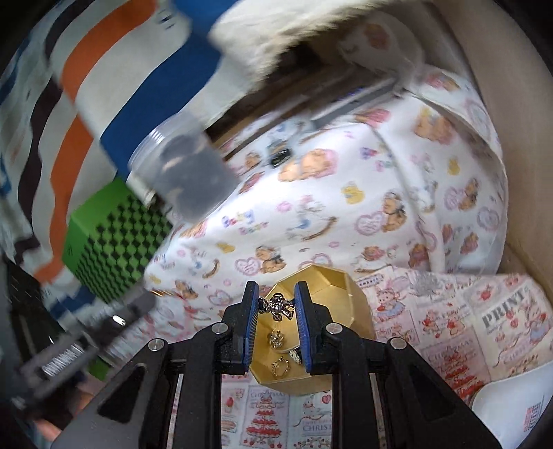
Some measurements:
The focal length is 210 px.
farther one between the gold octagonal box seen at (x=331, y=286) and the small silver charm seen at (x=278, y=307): the gold octagonal box
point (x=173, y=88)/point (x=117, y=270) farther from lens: point (x=117, y=270)
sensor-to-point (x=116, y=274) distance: 22.5 centimeters
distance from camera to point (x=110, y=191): 23.8 centimeters
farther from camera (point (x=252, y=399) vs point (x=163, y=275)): point (x=163, y=275)
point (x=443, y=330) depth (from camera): 12.1 centimeters
